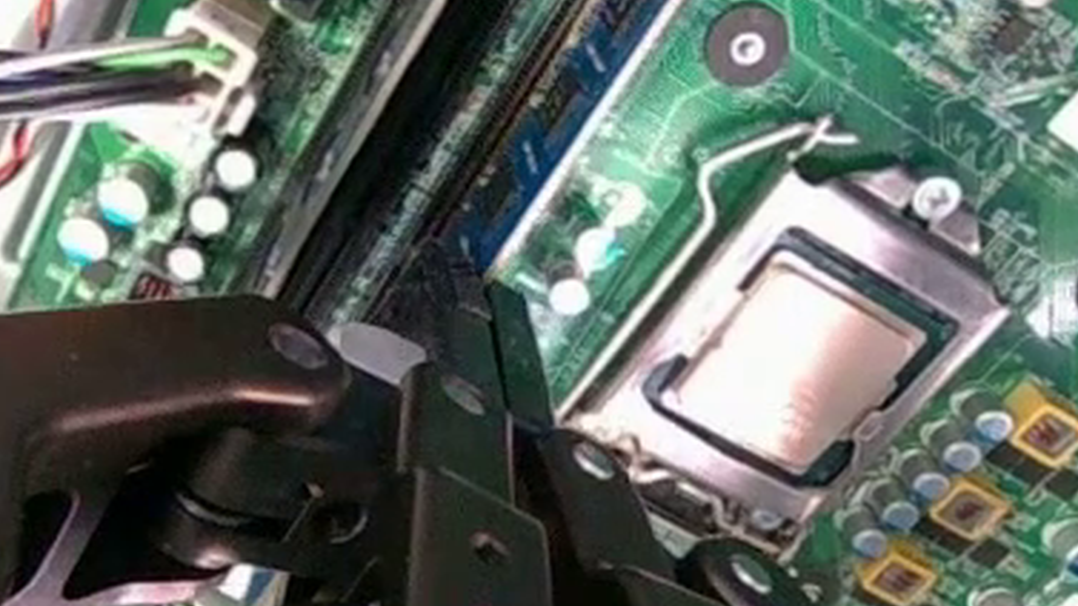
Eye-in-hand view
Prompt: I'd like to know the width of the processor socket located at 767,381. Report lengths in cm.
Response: 5.7

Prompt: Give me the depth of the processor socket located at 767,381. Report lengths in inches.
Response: 7.3

